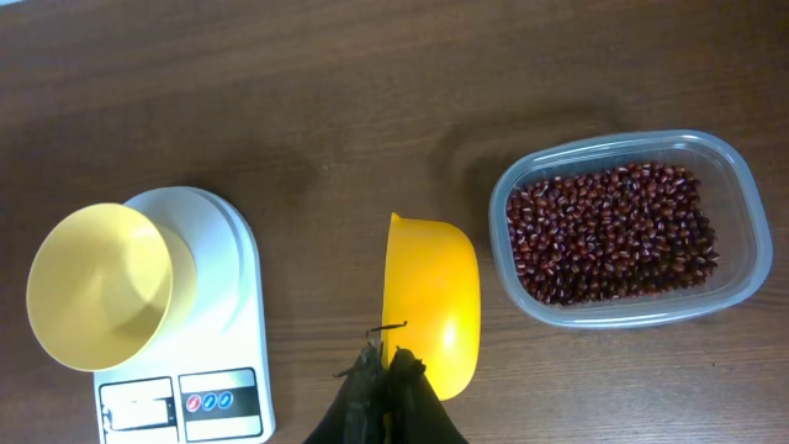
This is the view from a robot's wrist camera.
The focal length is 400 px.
- depth reading for the scale: 32.8 cm.
- camera proximity the scoop vs the table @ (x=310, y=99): The scoop.
- the bowl breadth: 12.2 cm.
